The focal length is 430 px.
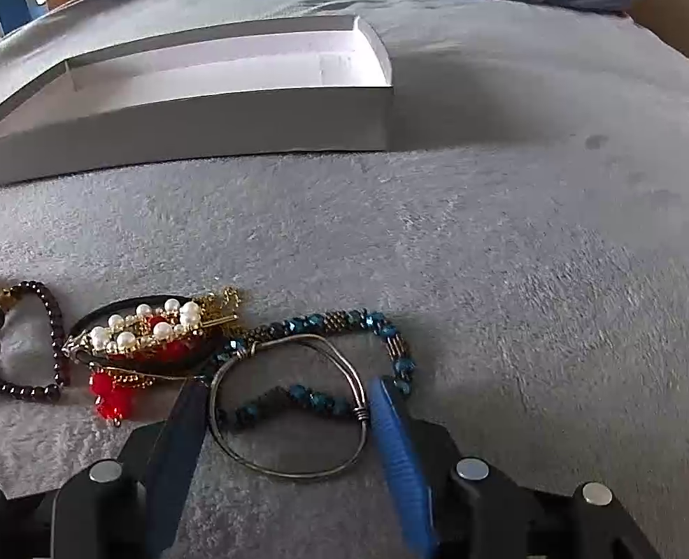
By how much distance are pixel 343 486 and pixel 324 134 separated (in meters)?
0.168

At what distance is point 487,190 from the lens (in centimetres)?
20.3

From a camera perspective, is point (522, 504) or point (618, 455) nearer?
point (522, 504)

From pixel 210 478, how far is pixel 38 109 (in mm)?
358

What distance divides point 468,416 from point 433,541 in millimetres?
65

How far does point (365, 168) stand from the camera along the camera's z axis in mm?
215

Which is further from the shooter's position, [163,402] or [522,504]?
[163,402]

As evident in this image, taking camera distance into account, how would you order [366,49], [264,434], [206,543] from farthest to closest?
[366,49] → [264,434] → [206,543]

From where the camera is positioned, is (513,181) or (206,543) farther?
(513,181)

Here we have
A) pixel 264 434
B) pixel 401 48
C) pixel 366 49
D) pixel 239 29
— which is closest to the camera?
pixel 264 434

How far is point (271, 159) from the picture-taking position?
22.0 centimetres

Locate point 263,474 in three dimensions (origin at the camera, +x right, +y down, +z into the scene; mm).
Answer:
(-22, 55, 111)

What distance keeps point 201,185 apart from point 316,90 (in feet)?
0.245

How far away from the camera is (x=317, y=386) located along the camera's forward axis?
13.2cm

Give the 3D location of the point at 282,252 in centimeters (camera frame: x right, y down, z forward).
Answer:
(-2.5, -1.1, 17.3)

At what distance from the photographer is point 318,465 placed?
0.114 m

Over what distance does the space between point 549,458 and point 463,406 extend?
3.3cm

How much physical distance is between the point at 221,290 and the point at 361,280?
0.053 meters

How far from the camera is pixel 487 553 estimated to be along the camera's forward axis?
55mm

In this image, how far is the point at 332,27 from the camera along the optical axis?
1.091ft

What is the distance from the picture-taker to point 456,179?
209 millimetres

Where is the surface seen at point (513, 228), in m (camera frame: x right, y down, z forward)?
(0.077, -0.023, 0.184)

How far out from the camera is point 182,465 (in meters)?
0.087
